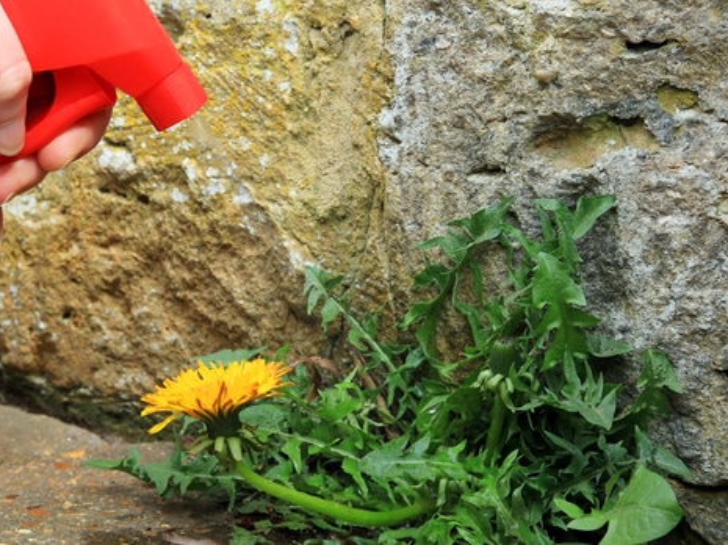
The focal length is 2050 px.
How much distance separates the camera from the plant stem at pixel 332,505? Roughly 55.0 cm from the viewpoint.
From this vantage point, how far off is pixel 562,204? Looks like 57.4 cm.
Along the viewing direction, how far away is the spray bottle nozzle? Looks like 53.0 cm.
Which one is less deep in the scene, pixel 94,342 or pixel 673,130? Pixel 673,130, by the look of it.
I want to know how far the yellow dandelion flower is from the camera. 54.6 cm from the camera.
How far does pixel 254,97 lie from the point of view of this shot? The depth is 62.8 cm.
